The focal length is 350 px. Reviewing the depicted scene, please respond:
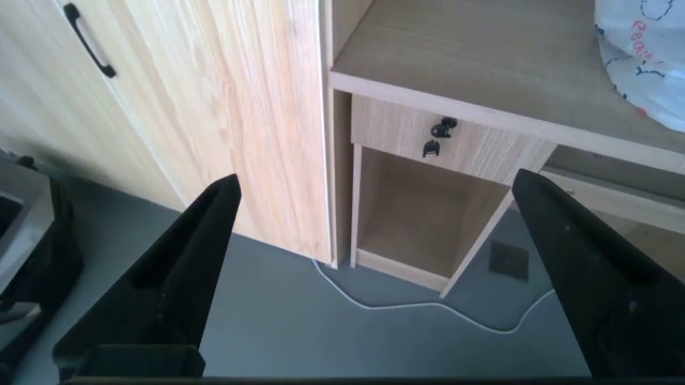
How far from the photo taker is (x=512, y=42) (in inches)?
20.22

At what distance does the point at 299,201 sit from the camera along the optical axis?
725 millimetres

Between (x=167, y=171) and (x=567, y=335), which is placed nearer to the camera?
(x=167, y=171)

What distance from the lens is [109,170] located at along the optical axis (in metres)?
0.90

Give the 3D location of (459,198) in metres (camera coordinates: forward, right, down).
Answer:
(1.001, 0.313, -0.003)

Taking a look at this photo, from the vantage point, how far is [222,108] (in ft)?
1.88

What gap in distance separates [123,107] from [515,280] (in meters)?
1.05

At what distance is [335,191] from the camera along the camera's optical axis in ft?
2.25

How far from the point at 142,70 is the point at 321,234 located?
1.537 feet

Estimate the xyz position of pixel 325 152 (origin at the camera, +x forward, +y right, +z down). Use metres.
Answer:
(0.584, -0.037, -0.078)

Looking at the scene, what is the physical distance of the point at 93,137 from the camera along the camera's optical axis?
78.7 centimetres

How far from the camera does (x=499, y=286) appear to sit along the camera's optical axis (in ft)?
3.28

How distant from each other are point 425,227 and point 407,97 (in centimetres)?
55.3

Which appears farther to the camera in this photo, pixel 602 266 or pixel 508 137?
pixel 508 137

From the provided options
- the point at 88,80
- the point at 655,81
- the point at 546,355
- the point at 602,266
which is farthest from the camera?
the point at 546,355

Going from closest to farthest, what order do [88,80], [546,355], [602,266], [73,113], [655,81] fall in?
[602,266] < [655,81] < [88,80] < [73,113] < [546,355]

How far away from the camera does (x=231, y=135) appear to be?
0.62m

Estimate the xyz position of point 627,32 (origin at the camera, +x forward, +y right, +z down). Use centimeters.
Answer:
(42.7, 33.3, -20.1)

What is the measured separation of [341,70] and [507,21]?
284 millimetres

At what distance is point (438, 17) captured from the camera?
0.55 metres

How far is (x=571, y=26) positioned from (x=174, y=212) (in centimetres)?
101.9

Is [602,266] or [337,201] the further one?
[337,201]

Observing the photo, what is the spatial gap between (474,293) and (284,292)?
1.725ft
